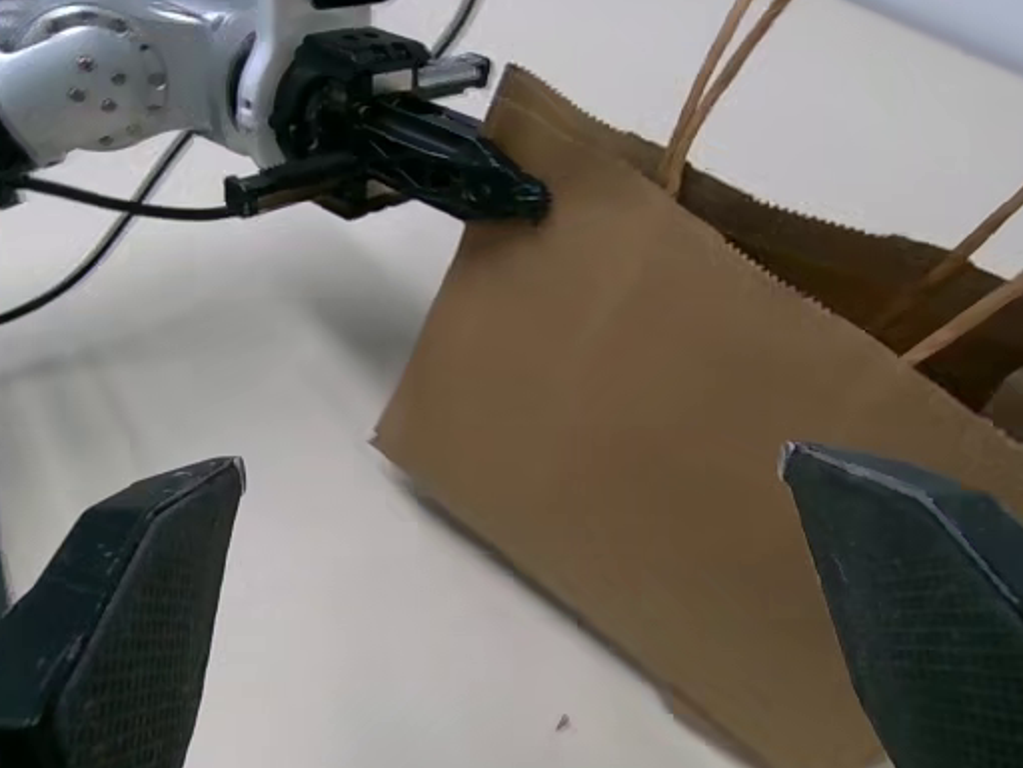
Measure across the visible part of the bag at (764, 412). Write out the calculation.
True span ≈ 16.0 cm
Endpoints: (667, 686), (831, 225)
Apparent span = √((831 - 667)² + (686 - 225)²) = 489 px
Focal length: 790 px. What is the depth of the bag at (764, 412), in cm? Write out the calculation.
Depth = focal length × true span / apparent span = 790 × 16.0 / 489 = 25.8 cm
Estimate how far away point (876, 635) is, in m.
0.083
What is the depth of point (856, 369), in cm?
18.9
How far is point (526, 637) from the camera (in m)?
0.295
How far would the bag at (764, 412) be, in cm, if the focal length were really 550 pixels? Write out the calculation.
Depth = focal length × true span / apparent span = 550 × 16.0 / 489 = 18.0 cm
